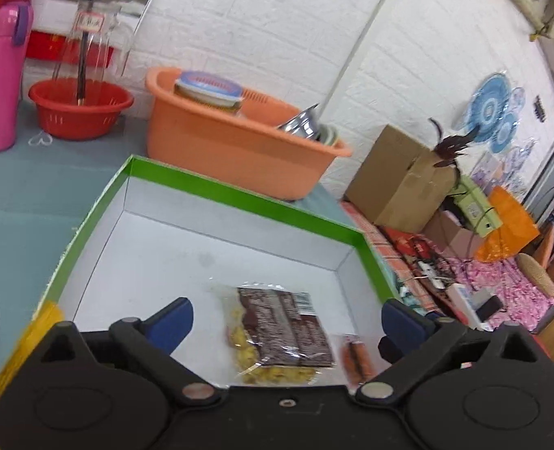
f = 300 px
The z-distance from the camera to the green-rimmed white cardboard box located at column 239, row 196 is 30 centimeters.
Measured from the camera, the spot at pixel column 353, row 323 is 31 centimeters away.
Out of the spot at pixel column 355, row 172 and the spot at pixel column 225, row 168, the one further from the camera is the spot at pixel column 355, row 172.
